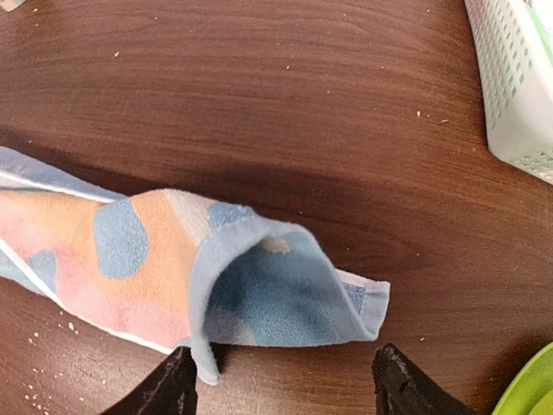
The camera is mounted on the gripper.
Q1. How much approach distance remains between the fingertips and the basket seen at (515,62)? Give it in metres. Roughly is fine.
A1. 0.09 m

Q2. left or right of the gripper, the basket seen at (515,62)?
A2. right

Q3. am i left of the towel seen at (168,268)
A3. no

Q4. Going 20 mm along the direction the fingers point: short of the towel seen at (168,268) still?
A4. yes

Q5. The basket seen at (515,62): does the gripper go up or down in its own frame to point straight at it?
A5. up

